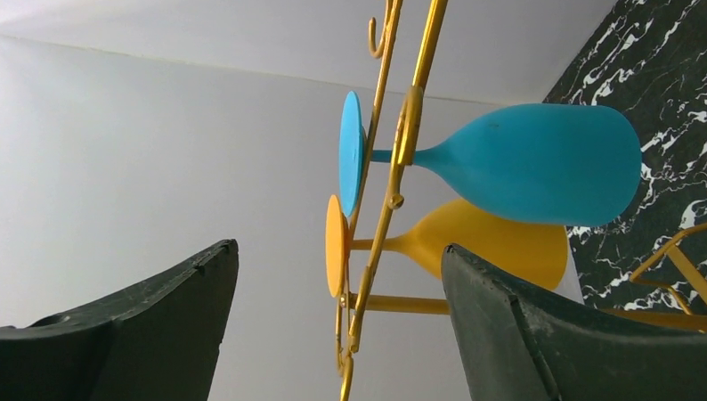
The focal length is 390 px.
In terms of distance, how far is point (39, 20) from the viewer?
58.4cm

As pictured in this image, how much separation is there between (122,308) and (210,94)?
0.611 metres

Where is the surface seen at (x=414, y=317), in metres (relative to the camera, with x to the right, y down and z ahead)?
(0.078, 0.150, 0.493)

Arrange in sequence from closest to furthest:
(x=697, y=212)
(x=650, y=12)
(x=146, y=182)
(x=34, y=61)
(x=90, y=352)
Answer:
(x=90, y=352)
(x=697, y=212)
(x=650, y=12)
(x=146, y=182)
(x=34, y=61)

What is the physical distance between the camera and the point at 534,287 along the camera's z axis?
0.323ft

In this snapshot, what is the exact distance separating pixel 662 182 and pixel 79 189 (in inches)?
28.65

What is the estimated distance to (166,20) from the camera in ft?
1.894

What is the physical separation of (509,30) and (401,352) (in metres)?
0.482

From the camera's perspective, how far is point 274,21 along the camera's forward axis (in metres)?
0.575

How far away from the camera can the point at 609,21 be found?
1.738 feet

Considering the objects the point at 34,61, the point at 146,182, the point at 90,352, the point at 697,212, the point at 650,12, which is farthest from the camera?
the point at 34,61

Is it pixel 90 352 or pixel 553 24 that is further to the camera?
pixel 553 24

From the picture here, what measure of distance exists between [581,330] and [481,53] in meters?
0.623

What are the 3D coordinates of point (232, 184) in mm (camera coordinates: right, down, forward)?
(-177, -23, 560)

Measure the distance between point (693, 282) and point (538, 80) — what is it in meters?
0.398

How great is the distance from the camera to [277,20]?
0.573 metres

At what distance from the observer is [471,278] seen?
0.116 meters

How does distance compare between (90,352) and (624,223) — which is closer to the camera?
(90,352)

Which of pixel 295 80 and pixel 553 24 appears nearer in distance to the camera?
pixel 553 24

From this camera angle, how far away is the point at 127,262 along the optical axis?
492mm

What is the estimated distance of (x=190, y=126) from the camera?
0.595 metres

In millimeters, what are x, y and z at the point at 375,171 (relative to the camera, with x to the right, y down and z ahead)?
(33, -44, 597)

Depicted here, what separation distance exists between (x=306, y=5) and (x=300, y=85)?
137 millimetres
